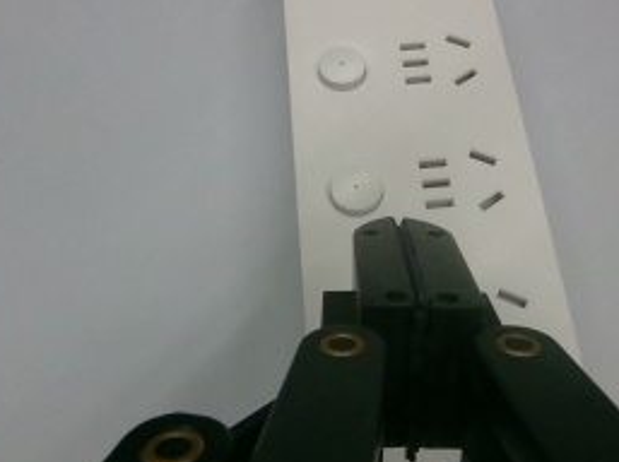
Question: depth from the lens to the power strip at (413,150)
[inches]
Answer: Approximately 6.0 inches.

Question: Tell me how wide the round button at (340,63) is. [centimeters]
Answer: It measures about 1.4 centimeters.

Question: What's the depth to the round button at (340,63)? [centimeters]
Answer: About 16.1 centimeters from the camera.

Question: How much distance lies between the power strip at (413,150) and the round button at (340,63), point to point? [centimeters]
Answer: Estimated: 3.7 centimeters.

